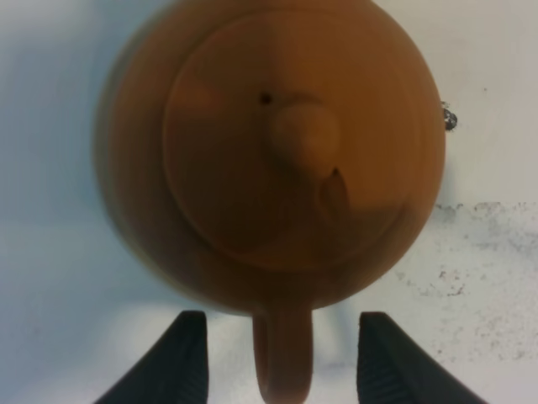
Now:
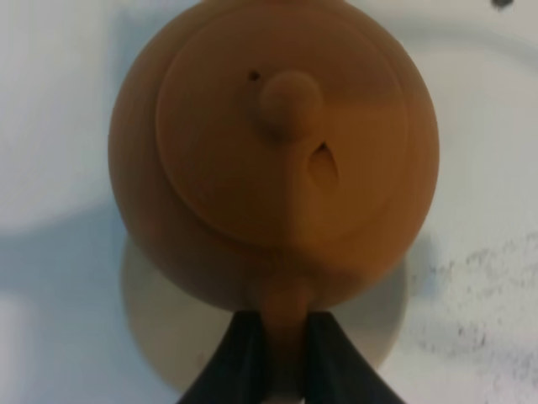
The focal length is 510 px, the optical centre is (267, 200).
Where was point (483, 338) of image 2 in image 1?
[461, 288]
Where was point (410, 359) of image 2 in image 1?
[384, 287]
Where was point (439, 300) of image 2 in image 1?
[433, 238]
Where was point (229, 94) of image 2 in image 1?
moved
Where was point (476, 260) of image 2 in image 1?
[484, 210]
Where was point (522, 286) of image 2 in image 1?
[517, 250]
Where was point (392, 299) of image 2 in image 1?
hidden
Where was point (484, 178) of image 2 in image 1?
[525, 129]
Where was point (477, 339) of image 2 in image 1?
[454, 287]
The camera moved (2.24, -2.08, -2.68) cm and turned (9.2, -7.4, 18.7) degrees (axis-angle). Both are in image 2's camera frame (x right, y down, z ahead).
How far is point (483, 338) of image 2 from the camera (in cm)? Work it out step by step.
In image 1: (461, 288)
Lens distortion: small
With the camera's turn undone = (461, 288) rotated by (-9.2, 7.4, -18.7) degrees = (582, 296)
Parallax in x = 582 - 483 = 99 px
Pixels from centre = 582 - 267 = 315 px
Depth = (focal length · move right - pixels from centre · move ahead) / parallax = (510 · 2.24 - 315 · (-2.68)) / 99 = (1142.4 - (-844.2)) / 99 = 1986.6 / 99 = 20.1 cm
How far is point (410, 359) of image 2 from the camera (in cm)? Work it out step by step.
In image 1: (384, 287)
Lens distortion: small
With the camera's turn undone = (384, 287) rotated by (-9.2, 7.4, -18.7) degrees = (498, 321)
Parallax in x = 498 - 410 = 88 px
Pixels from centre = 498 - 267 = 231 px
Depth = (focal length · move right - pixels from centre · move ahead) / parallax = (510 · 2.24 - 231 · (-2.68)) / 88 = (1142.4 - (-619.08)) / 88 = 1761.48 / 88 = 20.0 cm
